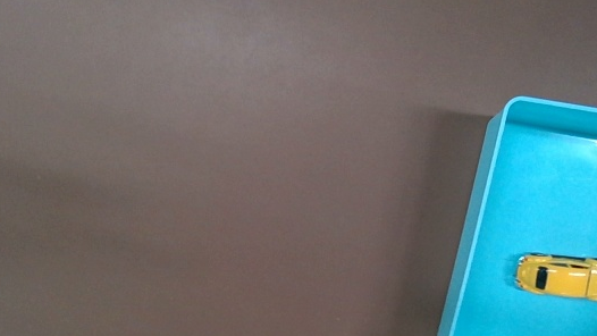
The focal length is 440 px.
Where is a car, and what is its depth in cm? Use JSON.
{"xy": [564, 277], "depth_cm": 49.5}
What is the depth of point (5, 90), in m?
0.590
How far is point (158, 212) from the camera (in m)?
0.584
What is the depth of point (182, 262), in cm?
59.0
